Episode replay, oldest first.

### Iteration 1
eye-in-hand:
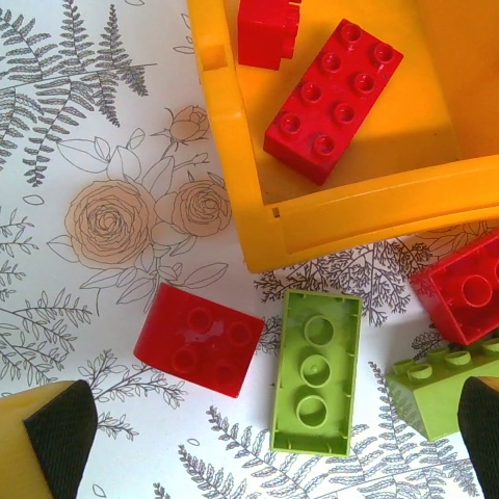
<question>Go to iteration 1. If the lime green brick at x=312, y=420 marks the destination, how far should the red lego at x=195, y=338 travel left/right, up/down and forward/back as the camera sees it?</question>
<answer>0.046 meters right, then 0.035 meters down, then 0.008 meters forward</answer>
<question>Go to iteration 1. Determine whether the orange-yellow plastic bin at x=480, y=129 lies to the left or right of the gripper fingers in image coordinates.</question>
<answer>Right</answer>

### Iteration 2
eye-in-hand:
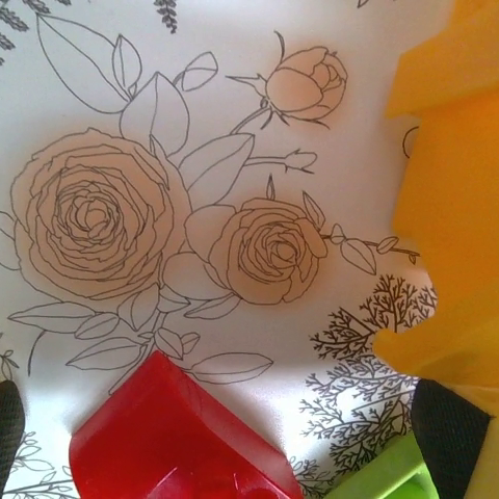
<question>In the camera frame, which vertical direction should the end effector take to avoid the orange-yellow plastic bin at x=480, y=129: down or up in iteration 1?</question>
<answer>Down</answer>
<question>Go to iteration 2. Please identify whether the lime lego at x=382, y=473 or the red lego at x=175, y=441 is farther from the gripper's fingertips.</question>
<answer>The lime lego</answer>
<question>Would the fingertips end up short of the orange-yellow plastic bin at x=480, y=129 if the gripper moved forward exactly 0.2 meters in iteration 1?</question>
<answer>No</answer>
